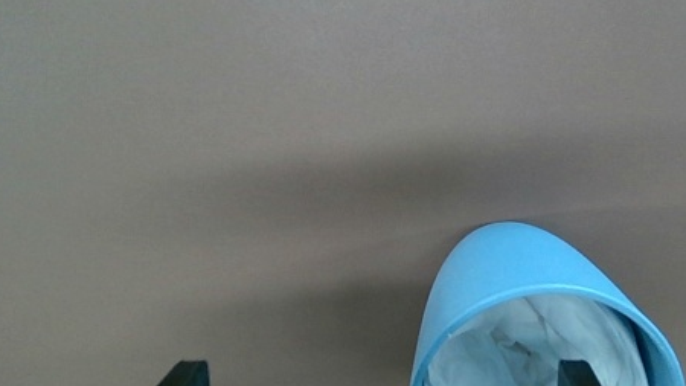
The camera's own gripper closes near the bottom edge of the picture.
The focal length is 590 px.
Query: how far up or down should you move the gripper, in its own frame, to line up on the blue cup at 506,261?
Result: Up by 2.3 cm.
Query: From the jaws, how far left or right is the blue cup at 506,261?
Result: Right by 3.8 cm.
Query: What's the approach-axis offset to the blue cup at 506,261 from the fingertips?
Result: 3.3 cm.
